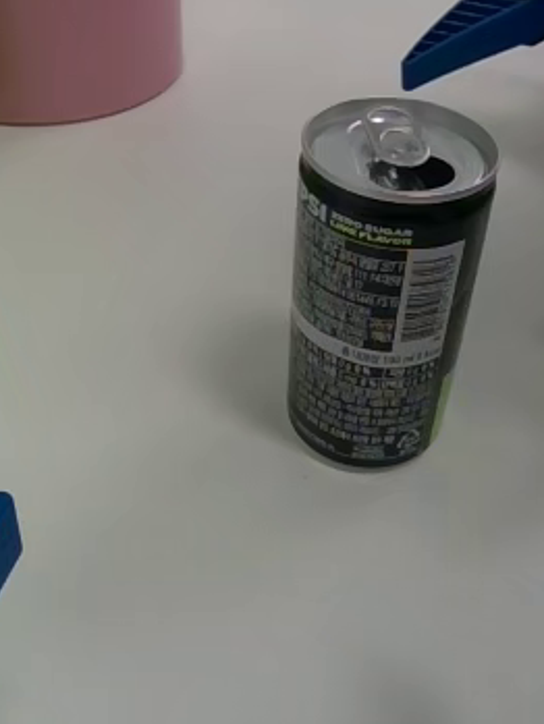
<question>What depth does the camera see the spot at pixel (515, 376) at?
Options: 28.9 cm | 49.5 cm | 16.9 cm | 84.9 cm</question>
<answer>28.9 cm</answer>
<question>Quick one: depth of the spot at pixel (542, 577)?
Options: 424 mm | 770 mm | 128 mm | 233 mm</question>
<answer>233 mm</answer>
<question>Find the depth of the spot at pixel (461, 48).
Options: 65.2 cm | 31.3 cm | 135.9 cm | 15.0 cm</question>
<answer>31.3 cm</answer>
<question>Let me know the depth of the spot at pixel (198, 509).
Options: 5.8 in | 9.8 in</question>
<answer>9.8 in</answer>
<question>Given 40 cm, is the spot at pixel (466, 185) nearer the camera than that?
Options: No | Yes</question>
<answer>Yes</answer>
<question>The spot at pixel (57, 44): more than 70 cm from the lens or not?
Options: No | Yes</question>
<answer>No</answer>
